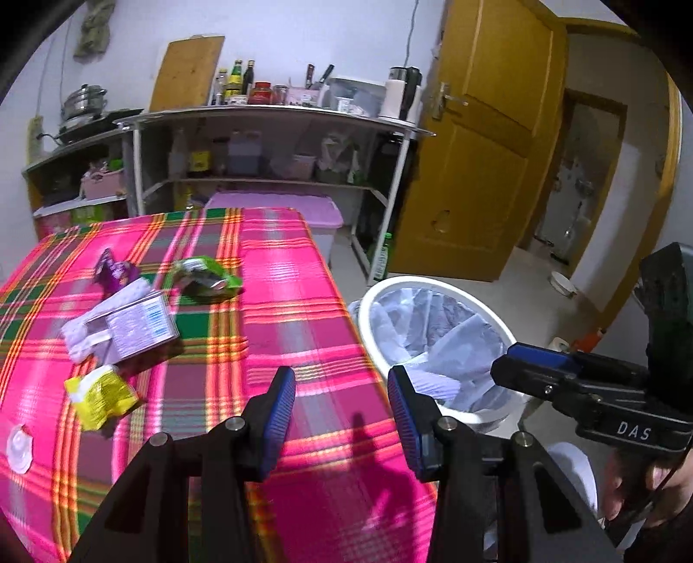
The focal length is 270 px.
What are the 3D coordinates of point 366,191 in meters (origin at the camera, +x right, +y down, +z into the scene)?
(0.122, -0.586, 1.316)

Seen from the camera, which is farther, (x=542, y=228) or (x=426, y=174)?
(x=542, y=228)

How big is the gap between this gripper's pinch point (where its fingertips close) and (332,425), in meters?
0.064

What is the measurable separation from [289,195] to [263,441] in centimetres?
118.2

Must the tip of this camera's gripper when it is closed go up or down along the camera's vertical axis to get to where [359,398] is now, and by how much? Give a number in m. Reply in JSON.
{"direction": "down", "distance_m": 0.037}

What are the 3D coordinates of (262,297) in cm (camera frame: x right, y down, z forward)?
(-8.2, -0.5, 26.1)

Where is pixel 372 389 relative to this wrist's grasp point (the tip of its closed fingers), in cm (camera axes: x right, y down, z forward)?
(2.3, 3.3, 7.0)

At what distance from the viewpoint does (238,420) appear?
7.7cm

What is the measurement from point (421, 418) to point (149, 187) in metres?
1.227

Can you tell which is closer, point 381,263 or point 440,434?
point 440,434

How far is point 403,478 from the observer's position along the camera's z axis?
0.475 ft

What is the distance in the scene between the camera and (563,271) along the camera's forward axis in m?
2.279

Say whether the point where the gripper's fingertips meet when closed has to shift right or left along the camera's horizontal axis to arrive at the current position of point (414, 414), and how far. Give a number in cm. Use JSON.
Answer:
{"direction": "right", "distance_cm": 2.5}

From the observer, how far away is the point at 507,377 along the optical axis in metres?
0.128

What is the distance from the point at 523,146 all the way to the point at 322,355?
150.1 centimetres

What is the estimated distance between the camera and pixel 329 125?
0.975 m

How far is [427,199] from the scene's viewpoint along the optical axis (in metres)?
1.130

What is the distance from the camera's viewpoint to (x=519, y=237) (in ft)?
4.512

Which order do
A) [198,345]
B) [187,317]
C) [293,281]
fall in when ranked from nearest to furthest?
[198,345] < [187,317] < [293,281]

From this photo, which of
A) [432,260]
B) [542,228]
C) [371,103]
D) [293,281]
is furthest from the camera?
[542,228]

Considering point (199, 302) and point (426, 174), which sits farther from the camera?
point (426, 174)

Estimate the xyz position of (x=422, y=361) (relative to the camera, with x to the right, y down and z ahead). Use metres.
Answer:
(0.140, 0.105, 0.453)

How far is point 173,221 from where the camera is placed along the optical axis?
372mm

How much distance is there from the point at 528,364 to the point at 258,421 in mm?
138

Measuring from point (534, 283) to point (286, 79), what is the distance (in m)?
2.197

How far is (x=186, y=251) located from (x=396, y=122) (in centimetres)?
83.3

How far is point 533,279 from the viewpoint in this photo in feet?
5.914
